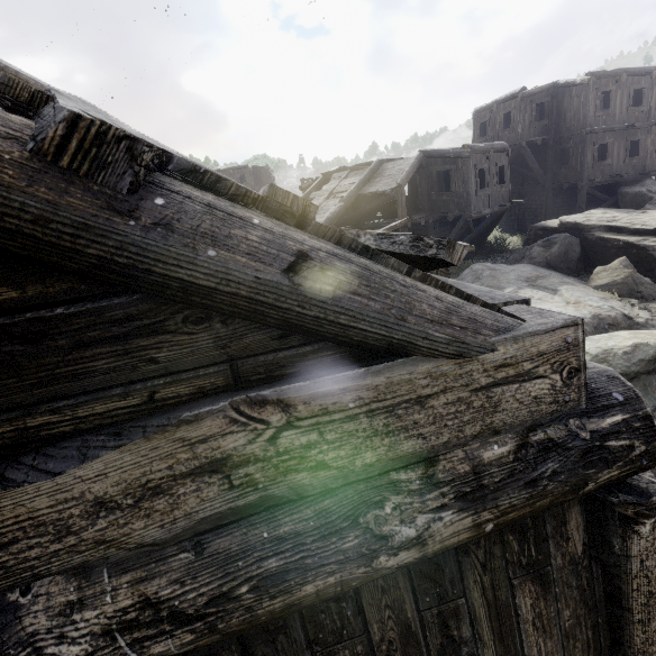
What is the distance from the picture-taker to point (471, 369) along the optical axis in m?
1.43

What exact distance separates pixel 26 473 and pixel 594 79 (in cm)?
2819

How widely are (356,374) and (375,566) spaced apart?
71 centimetres

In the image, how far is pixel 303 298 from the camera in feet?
3.70

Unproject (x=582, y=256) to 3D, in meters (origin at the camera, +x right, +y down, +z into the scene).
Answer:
(10.46, -2.95, 14.80)

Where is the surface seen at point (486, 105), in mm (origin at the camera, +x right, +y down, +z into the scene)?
(10727, -15096, 24114)

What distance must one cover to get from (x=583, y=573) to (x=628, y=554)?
0.23m

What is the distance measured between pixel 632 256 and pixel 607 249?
116 centimetres

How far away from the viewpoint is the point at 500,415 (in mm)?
1490

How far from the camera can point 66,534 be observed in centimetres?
112

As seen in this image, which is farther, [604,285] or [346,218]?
[346,218]

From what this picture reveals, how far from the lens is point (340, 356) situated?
1.33 metres

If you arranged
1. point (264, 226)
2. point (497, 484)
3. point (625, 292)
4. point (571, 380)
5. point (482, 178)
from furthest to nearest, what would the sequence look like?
1. point (482, 178)
2. point (625, 292)
3. point (571, 380)
4. point (497, 484)
5. point (264, 226)

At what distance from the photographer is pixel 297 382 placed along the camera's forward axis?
126cm

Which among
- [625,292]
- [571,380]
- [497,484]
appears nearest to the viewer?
[497,484]

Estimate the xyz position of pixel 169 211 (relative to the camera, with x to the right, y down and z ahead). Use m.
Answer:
(-0.43, -0.31, 0.96)

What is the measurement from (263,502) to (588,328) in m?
10.3

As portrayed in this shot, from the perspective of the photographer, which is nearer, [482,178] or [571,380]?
[571,380]

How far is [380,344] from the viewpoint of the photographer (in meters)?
1.29

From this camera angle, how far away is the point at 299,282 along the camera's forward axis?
3.65 feet

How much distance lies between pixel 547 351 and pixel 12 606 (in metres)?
2.07

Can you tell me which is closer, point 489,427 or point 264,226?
point 264,226

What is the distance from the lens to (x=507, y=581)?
1695 millimetres
